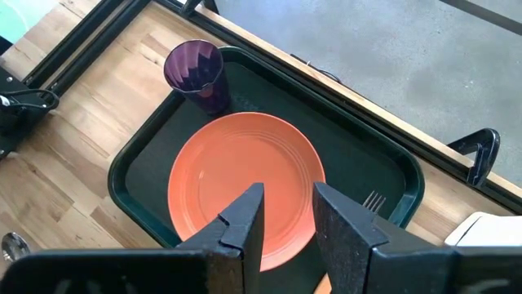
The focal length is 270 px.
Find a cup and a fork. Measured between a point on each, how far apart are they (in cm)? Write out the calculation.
Cup: at (194, 68), depth ≈ 43.6 cm
Fork: at (373, 201), depth ≈ 42.6 cm
Gap in the image plane ≈ 36.4 cm
Depth gap = 43.6 − 42.6 = 1.0 cm
Straight-line distance = √(gap in the image plane² + depth gap²) = √(36.4² + 1.0²) = 36.4 cm
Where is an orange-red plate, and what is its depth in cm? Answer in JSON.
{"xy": [249, 148], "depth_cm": 45.9}
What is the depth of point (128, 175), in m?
0.469
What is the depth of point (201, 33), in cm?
54.2
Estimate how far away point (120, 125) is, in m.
0.501
